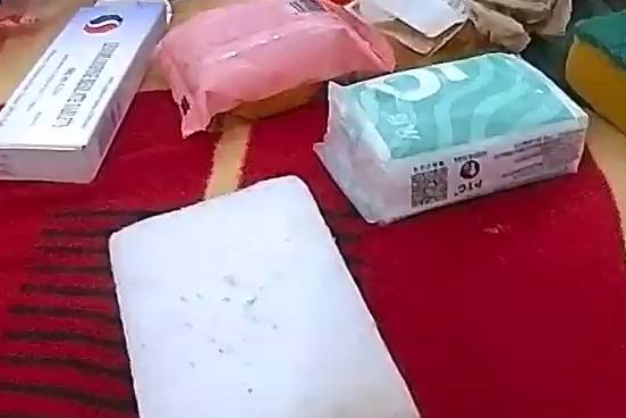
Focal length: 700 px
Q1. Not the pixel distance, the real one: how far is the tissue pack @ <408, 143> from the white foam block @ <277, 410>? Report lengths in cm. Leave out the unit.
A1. 10.0

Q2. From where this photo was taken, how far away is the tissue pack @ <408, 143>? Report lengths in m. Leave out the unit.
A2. 0.206

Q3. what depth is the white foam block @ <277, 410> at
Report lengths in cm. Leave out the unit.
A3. 14.5

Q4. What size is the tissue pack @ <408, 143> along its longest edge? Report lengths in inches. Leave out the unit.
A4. 3.4

